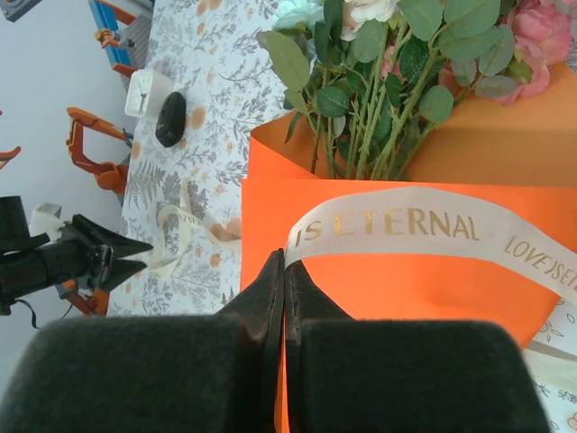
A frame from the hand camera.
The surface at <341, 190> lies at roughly 29 centimeters from the camera.
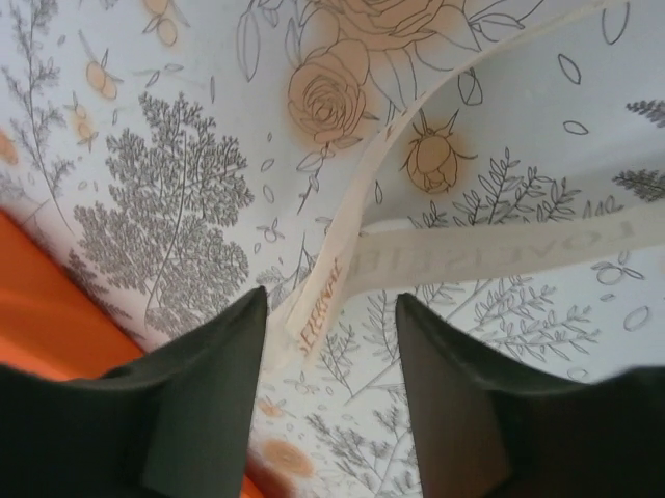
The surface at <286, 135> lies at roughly 14 centimeters from the camera.
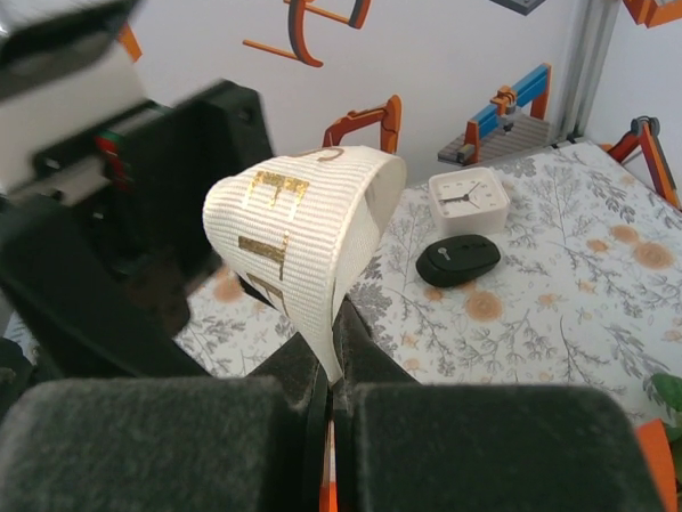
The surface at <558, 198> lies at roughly 59 centimeters from the camera.
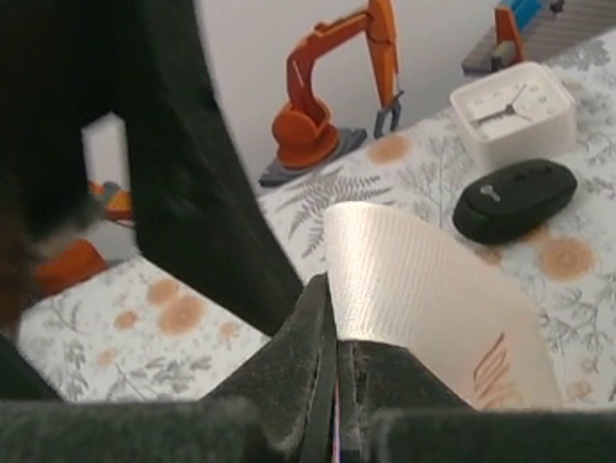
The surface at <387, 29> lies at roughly 68 centimeters from the camera.
